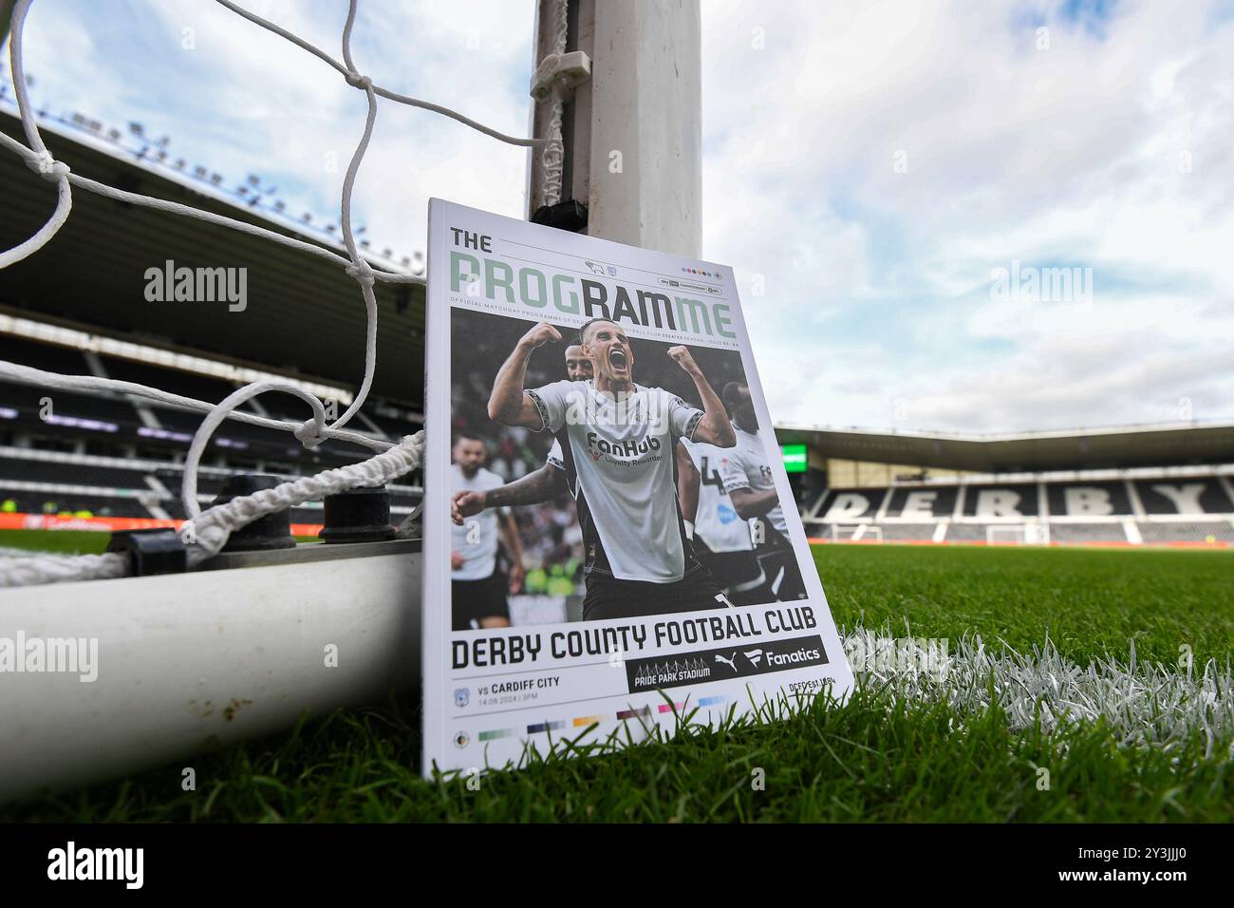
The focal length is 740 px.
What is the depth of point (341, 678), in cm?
28.4
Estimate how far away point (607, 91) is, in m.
0.432
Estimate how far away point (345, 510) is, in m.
0.350
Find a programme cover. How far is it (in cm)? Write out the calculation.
Position in the image: (600, 501)
Opposite edges: (546, 229), (645, 738)
Span in pixels = √((645 − 546)² + (738 − 229)²) = 519 px
Physical span ≈ 23.0 cm
Distance from the camera = focal length × physical span ÷ span in pixels = 740 × 23.0 ÷ 519 = 32.8 cm
